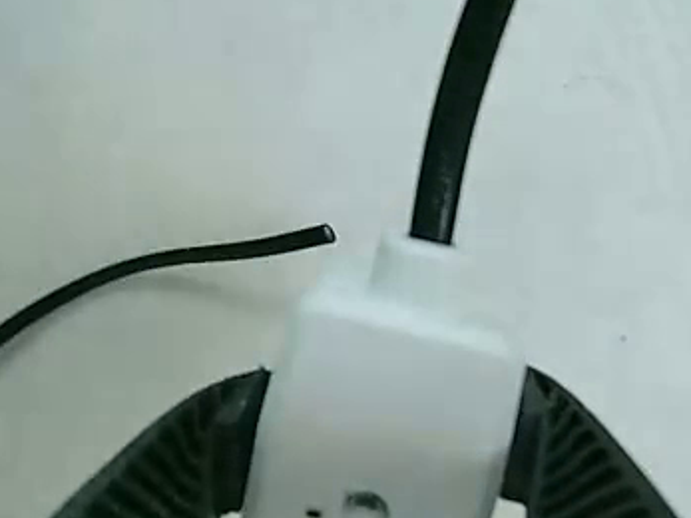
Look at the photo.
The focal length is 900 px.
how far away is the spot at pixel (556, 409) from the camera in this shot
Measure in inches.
About 4.9 inches
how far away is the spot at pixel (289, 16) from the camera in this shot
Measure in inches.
About 10.3 inches
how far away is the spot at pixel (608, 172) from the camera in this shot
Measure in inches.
About 9.2 inches
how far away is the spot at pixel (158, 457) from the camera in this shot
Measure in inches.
About 4.4 inches
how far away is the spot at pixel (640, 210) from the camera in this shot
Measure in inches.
About 9.1 inches
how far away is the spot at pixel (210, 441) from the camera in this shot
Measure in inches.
About 4.6 inches
